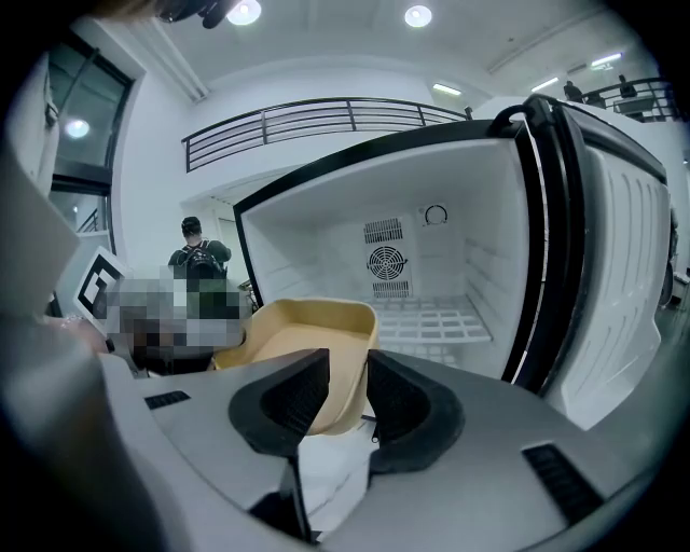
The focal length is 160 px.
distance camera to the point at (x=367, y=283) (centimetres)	41.4
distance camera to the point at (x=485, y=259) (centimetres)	19.5
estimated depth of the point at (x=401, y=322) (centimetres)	27.5
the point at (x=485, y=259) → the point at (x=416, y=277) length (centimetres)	17.2
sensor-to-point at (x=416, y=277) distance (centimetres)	35.9
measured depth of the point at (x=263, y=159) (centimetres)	211.3
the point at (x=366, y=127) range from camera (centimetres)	232.7
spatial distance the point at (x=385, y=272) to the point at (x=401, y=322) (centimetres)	13.9
